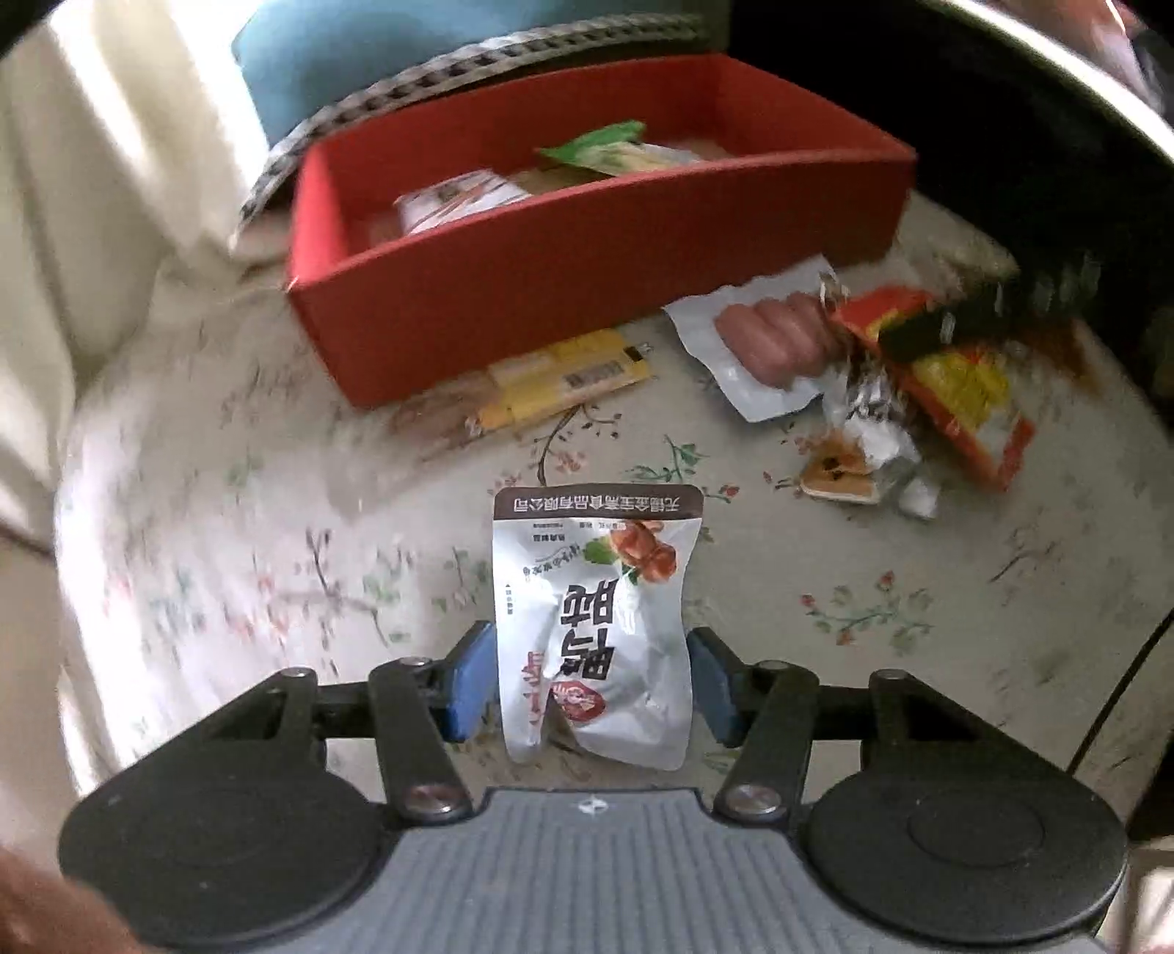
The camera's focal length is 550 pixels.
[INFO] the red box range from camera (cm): 20.0
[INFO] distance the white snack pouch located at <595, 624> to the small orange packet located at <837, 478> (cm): 10.1
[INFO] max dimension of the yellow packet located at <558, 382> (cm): 6.8
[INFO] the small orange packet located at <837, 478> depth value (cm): 18.0
